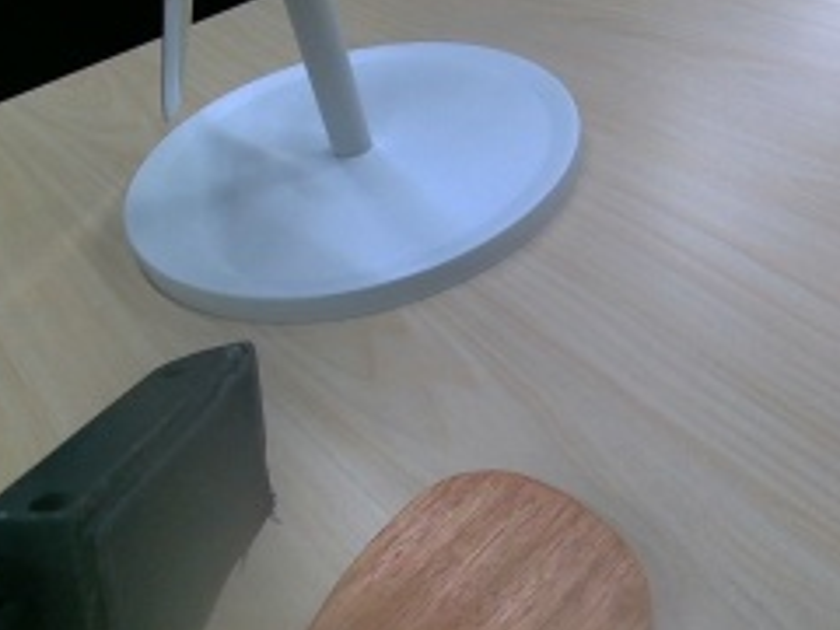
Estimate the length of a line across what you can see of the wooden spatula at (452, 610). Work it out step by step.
True size ≈ 8.3 cm
Edges: (320, 610), (649, 610)
Size in pixels = 649 - 320 = 329 px
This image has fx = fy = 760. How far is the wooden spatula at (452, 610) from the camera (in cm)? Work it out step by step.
Depth = focal length * true size / size in pixels = 760 * 8.3 / 329 = 19.2 cm
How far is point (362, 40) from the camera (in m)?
0.466
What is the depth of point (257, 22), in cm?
51.1
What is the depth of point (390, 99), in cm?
37.5
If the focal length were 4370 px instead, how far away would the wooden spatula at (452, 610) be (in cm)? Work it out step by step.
Depth = focal length * true size / size in pixels = 4370 * 8.3 / 329 = 110.2 cm
